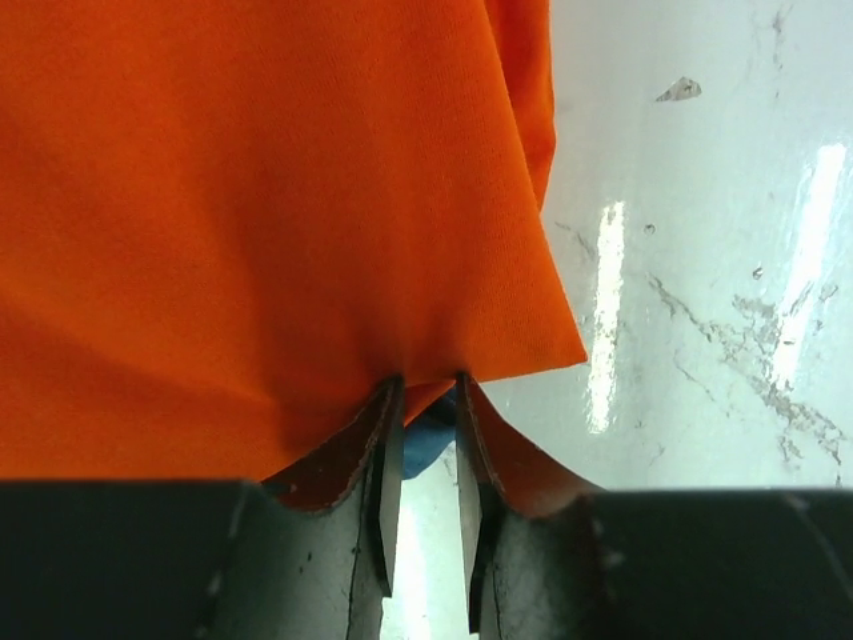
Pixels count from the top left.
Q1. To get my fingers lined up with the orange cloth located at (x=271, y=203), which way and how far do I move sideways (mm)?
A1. Left: 40 millimetres.

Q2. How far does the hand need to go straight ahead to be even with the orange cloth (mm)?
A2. 27 millimetres.

